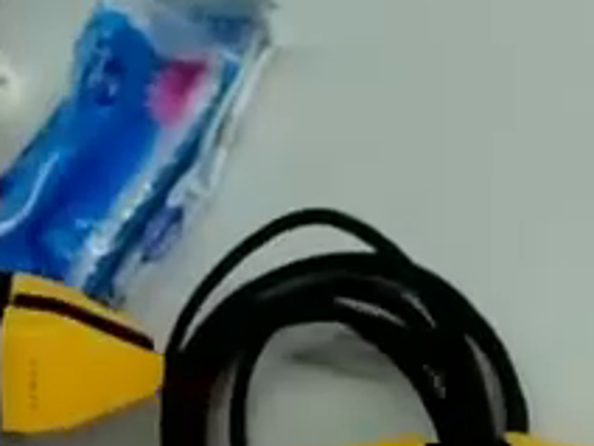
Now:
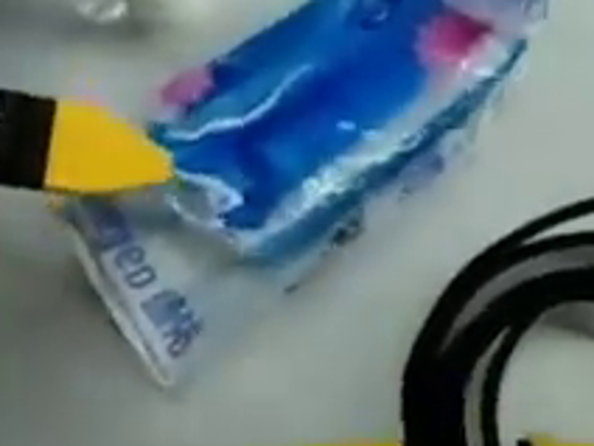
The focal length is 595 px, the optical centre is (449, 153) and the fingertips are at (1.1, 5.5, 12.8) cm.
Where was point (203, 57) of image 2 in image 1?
[7, 160]
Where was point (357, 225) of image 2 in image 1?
[115, 295]
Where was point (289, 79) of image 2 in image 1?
[45, 172]
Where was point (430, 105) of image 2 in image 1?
[163, 156]
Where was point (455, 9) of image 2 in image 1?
[172, 60]
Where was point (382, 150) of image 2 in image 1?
[126, 214]
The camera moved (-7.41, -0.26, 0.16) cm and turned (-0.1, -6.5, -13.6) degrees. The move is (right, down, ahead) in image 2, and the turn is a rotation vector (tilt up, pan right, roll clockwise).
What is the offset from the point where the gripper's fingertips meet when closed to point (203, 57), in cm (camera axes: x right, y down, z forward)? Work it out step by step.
In image 1: (7, 160)
Lens distortion: too large to triangulate
Depth ≈ 28.8 cm
Right of the camera ≈ -12.8 cm
Down from the camera ≈ -5.0 cm
Offset = (right, down, depth) - fingertips = (-12.8, -5.0, 28.8) - (1.1, 5.5, 12.8) = (-13.9, -10.5, 16.0) cm
Between the fingers? no
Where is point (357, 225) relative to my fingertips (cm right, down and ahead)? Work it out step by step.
In image 1: (115, 295)
Lens distortion: too large to triangulate
Depth ≈ 19.4 cm
Right of the camera = (x - centre x) × depth / focal length = (357 - 449) × 19.4 / 595 = -3.0 cm
Down from the camera = (y - centre y) × depth / focal length = (225 - 153) × 19.4 / 595 = 2.3 cm
Offset = (right, down, depth) - fingertips = (-3.0, 2.3, 19.4) - (1.1, 5.5, 12.8) = (-4.1, -3.2, 6.6) cm
Between the fingers? no
